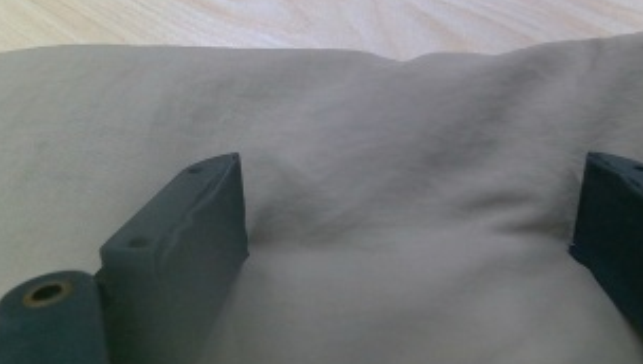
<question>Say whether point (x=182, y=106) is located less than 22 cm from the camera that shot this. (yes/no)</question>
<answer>yes</answer>
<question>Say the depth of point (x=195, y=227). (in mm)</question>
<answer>77</answer>
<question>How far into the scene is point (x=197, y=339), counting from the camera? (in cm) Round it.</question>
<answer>8</answer>
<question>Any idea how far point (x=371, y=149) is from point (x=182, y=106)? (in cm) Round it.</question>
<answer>7</answer>
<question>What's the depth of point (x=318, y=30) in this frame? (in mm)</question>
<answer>159</answer>
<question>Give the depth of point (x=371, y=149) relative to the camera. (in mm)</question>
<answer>123</answer>
